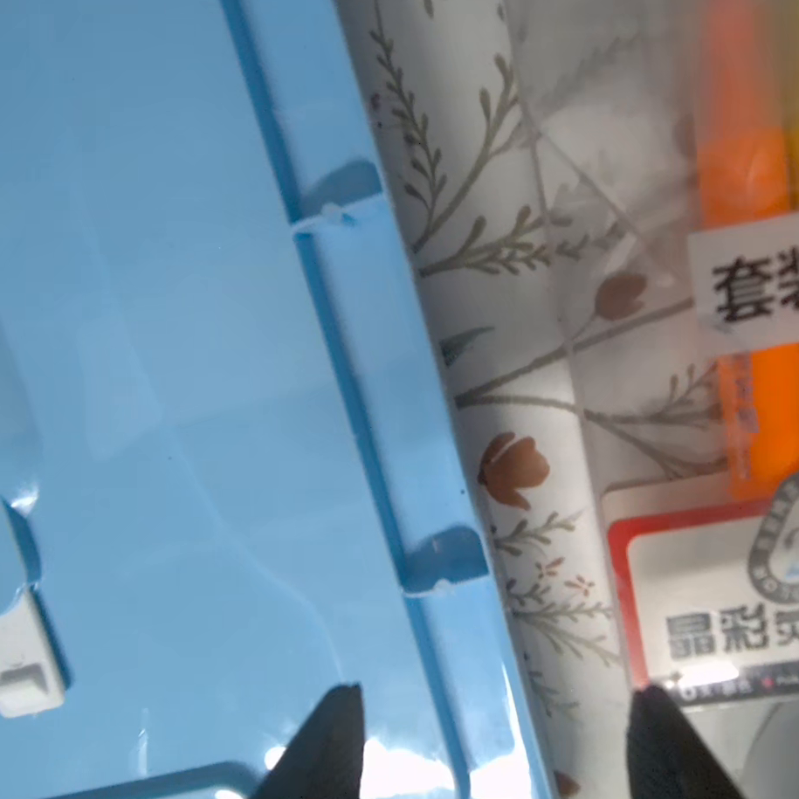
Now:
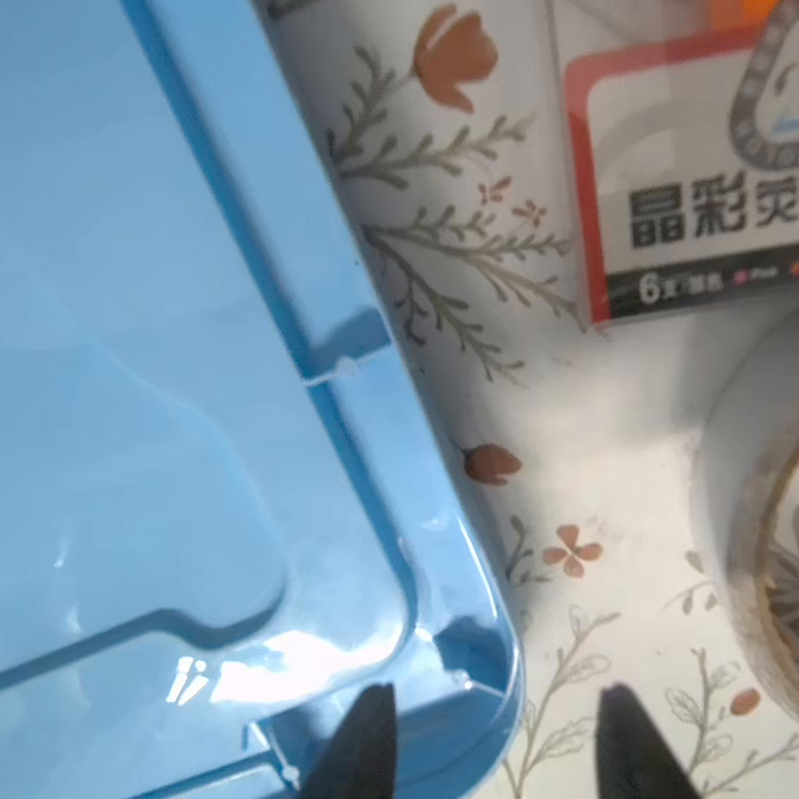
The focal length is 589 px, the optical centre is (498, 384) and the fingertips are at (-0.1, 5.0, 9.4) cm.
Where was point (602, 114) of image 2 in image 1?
[640, 559]
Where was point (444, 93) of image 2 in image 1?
[505, 496]
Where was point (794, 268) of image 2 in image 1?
out of view
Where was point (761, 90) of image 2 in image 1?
[773, 545]
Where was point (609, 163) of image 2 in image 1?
[647, 594]
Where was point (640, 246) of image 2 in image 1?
[678, 658]
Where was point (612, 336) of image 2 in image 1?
[657, 684]
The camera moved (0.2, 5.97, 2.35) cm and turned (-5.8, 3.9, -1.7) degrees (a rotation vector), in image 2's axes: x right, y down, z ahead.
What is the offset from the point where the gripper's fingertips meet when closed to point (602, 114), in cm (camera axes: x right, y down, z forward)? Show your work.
Match in image 1: (640, 559)
Lens distortion: small
With the camera's turn undone = (640, 559) rotated by (5.8, -3.9, 1.7) degrees = (591, 497)
Disparity in y = 497 - 114 = 383 px
Pixels from centre = 497 - 384 = 113 px
Depth = (focal length * move down - pixels from centre * move ahead) / disparity = (589 * 5.97 - 113 * 2.35) / 383 = (3516.33 - 265.55) / 383 = 3250.78 / 383 = 8.5 cm
Right of the camera ≈ 1.5 cm
Down from the camera ≈ -3.6 cm
Offset = (right, down, depth) - fingertips = (1.5, -3.6, 8.5) - (-0.1, 5.0, 9.4) = (1.6, -8.6, -0.9) cm
Would closing now pinch that exact spot? no
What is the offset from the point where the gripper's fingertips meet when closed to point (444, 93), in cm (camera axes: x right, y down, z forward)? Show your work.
Match in image 1: (505, 496)
Lens distortion: small, but non-square pixels can throw off triangulation
Depth ≈ 10.7 cm
Right of the camera ≈ -1.0 cm
Down from the camera ≈ -5.0 cm
Offset = (right, down, depth) - fingertips = (-1.0, -5.0, 10.7) - (-0.1, 5.0, 9.4) = (-0.9, -10.0, 1.3) cm
Would closing now pinch that exact spot? no
